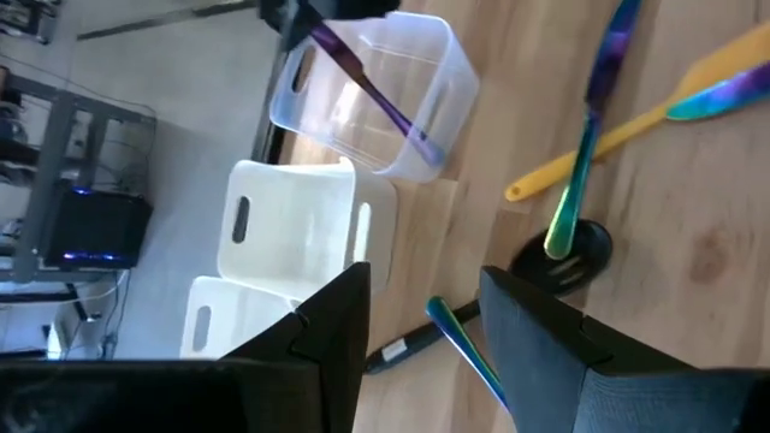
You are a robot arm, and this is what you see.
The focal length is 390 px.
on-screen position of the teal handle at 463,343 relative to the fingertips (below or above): below
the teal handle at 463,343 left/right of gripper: right
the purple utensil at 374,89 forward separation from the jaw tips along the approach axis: 32 cm
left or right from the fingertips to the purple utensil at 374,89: left
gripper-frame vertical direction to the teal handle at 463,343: down
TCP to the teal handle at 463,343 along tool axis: 18 cm
